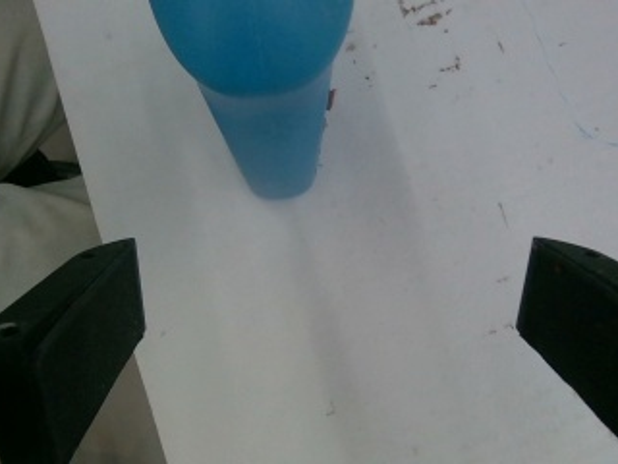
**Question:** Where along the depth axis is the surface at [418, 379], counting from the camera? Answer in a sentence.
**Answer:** The z-distance from the camera to the surface at [418, 379] is 25.1 cm.

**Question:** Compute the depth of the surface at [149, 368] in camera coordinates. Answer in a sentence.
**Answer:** In this image, the depth of the surface at [149, 368] is roughly 24.6 cm.

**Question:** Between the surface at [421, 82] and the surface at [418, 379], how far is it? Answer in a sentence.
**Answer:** From the surface at [418, 379] to the surface at [421, 82] it is 18.2 cm.

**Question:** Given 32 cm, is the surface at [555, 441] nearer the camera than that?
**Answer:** yes

